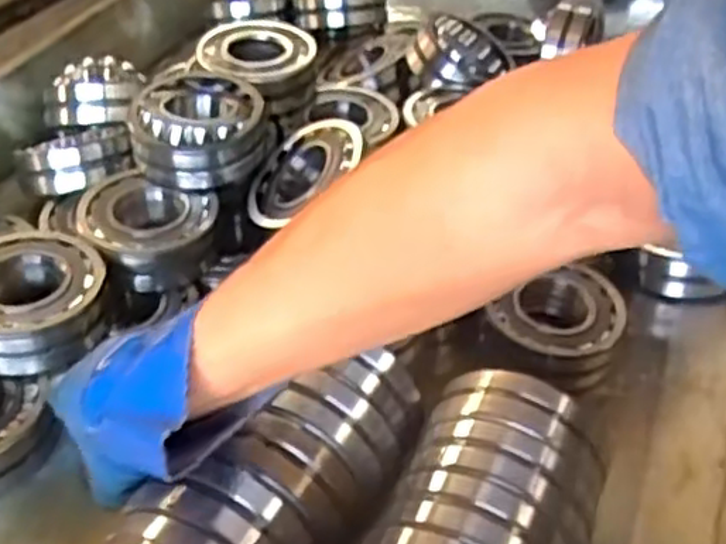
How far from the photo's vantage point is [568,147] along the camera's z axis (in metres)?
0.311

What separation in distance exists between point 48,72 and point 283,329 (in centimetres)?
62.2

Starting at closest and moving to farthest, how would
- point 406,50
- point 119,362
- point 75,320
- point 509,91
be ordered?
point 509,91, point 119,362, point 75,320, point 406,50

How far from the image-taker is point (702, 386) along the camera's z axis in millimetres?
695

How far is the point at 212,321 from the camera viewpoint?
0.423 m

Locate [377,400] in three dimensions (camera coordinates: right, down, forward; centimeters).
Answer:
(0.9, 8.3, 55.6)

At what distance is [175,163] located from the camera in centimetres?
72.2

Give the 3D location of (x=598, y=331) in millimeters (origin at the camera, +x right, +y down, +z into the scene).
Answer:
(185, 47, 684)

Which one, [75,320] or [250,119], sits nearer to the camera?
[75,320]

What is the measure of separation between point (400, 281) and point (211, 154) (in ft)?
1.324

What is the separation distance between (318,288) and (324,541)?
0.176 meters

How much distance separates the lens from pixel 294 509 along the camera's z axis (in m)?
0.481

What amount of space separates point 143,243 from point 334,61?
0.428 m

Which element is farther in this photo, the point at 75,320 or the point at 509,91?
the point at 75,320

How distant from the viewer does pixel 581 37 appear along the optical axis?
1.035 m

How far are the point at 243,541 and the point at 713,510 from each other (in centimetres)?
34.6

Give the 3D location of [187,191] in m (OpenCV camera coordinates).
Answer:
(-0.152, -0.070, 0.739)

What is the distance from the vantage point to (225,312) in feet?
1.376

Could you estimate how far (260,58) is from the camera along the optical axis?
33.00 inches

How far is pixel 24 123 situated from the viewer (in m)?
0.898

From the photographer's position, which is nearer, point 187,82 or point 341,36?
point 187,82

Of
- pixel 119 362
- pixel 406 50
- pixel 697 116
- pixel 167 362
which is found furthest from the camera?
pixel 406 50

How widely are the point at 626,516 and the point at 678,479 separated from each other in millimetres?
53
